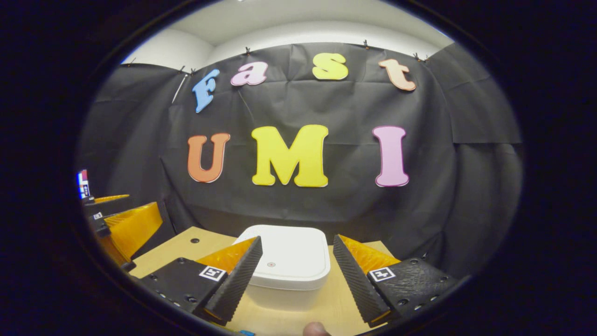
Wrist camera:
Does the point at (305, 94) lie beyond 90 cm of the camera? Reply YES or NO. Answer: NO
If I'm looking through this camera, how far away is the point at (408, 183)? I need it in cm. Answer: 55 cm
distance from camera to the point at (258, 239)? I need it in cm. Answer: 14 cm
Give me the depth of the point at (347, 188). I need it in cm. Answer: 61 cm
